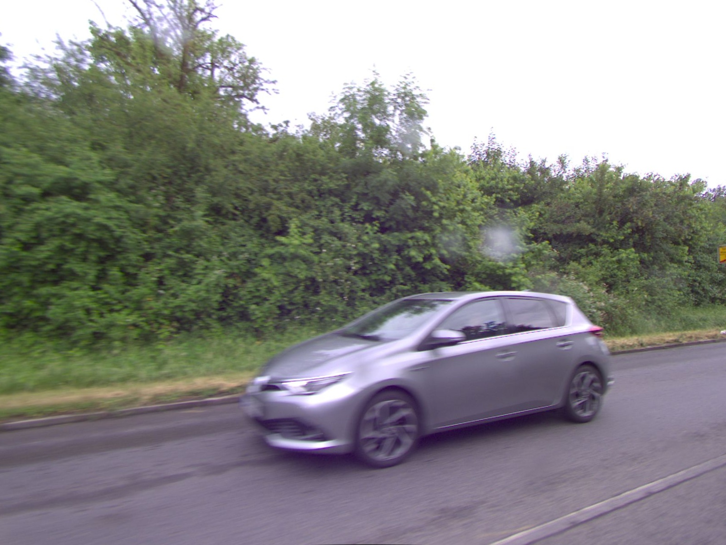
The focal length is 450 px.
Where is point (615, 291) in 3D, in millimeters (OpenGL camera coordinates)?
(9055, -645, -15833)

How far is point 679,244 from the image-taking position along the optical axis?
20.1 m

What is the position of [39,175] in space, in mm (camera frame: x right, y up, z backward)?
(-6119, 1763, -8556)

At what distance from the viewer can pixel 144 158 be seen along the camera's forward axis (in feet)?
32.3

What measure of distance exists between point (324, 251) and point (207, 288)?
3064 millimetres

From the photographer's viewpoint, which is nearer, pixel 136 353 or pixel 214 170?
pixel 136 353

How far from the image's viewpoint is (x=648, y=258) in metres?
18.6

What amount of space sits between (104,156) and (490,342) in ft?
30.3

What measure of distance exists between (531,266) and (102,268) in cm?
1227

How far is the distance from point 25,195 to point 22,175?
1.20 feet

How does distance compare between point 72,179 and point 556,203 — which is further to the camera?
point 556,203

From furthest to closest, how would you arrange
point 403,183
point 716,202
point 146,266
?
point 716,202 > point 403,183 > point 146,266

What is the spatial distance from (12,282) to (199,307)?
10.6ft

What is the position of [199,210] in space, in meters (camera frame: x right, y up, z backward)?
(-3.46, 1.26, -9.53)

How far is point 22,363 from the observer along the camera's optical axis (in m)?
7.19

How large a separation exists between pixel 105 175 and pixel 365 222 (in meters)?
5.89

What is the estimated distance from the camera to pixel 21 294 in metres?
8.31

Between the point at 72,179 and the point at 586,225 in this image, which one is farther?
the point at 586,225

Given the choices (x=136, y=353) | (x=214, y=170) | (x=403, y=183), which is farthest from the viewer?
(x=403, y=183)

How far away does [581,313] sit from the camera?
5.26 meters

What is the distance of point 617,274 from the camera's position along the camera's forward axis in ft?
52.6

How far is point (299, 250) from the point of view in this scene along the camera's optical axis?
34.6 ft

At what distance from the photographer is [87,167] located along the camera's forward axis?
835 cm
